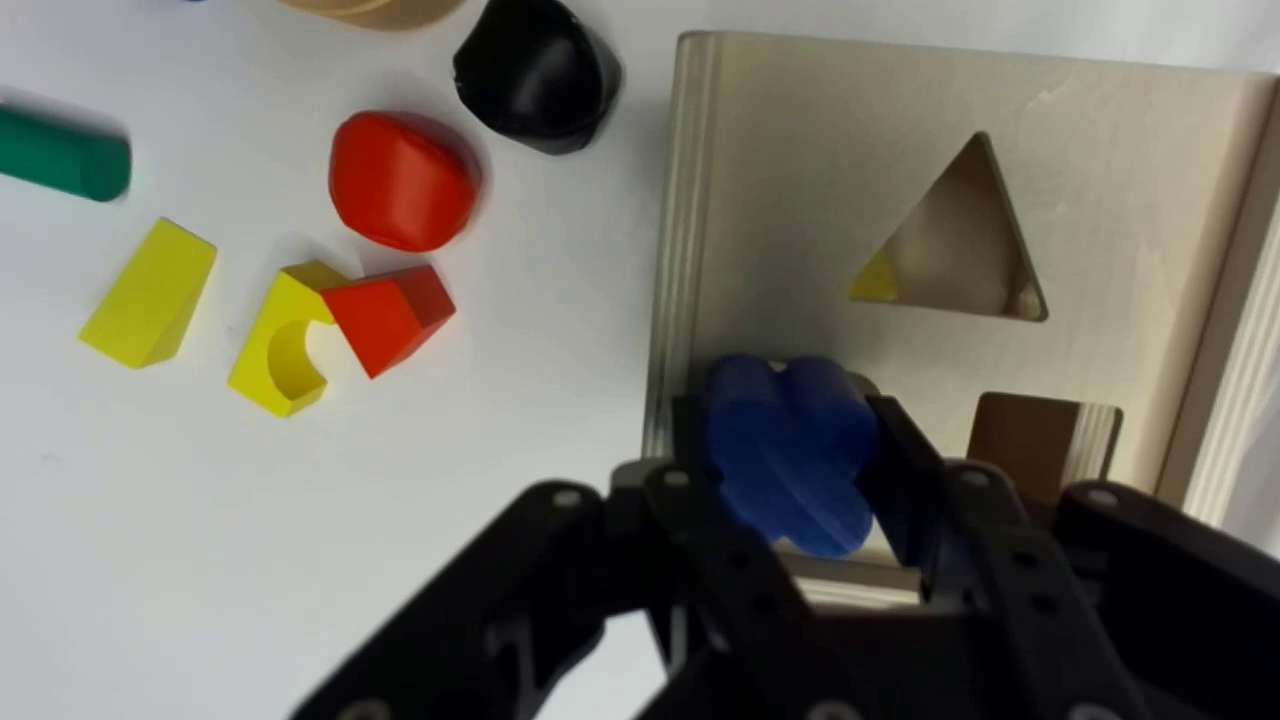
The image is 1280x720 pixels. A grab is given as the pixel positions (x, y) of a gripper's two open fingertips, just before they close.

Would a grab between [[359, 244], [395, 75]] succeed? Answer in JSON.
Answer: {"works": true}

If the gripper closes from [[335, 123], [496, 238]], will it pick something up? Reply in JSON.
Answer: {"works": true}

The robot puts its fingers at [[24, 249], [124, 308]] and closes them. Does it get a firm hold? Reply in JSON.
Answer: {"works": false, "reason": "finger_hits_object"}

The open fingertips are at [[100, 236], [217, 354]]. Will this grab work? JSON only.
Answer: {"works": true}

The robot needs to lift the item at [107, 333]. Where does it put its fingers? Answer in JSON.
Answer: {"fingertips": [[108, 268], [209, 325]]}

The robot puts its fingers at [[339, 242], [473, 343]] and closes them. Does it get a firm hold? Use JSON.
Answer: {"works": true}

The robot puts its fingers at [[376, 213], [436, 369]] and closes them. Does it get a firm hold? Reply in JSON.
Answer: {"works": false, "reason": "blocked"}

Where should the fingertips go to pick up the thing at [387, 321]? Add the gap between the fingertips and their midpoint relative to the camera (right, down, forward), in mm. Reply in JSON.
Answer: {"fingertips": [[398, 253], [418, 370]], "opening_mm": 53, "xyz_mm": [-105, -21, 324]}

